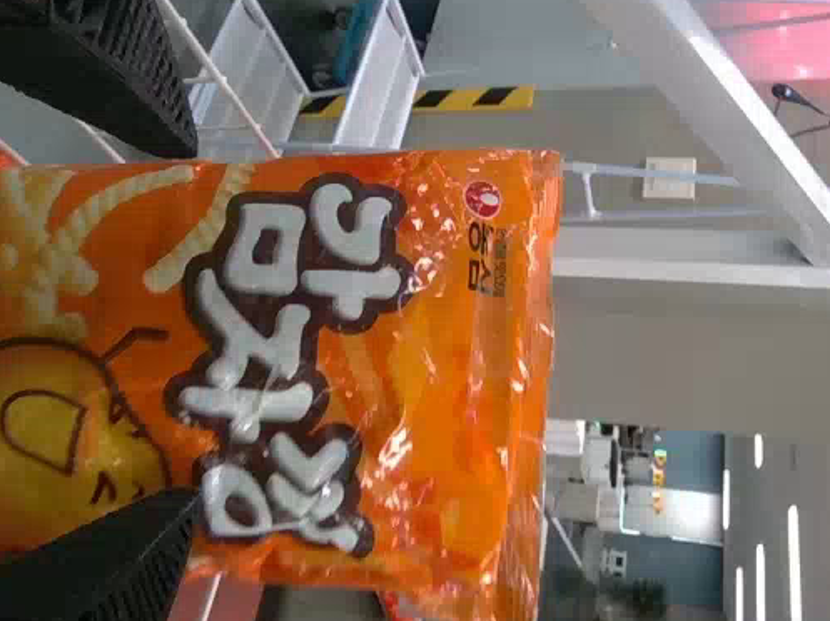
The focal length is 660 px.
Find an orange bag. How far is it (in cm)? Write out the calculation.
Pixel: (309, 339)
Edge pixels: (220, 570), (240, 166)
Apparent size = sqrt((240 - 220)^2 + (570 - 166)^2) = 404 px
Physical size ≈ 13.1 cm
Distance from the camera = focal length * physical size / apparent size = 660 * 13.1 / 404 = 21.4 cm
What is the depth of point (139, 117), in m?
0.141
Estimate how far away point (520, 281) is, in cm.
22.7
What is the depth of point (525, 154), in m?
0.245
